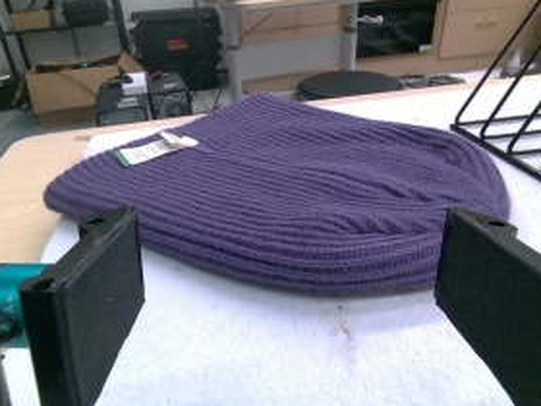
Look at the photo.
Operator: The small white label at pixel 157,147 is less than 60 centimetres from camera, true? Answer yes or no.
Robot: Yes
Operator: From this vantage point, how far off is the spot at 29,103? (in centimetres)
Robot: It's roughly 260.8 centimetres from the lens.
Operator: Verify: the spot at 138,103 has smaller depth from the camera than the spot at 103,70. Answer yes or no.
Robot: Yes
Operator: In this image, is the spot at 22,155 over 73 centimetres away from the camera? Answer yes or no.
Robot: No
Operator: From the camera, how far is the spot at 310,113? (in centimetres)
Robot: Somewhere near 36.8 centimetres.
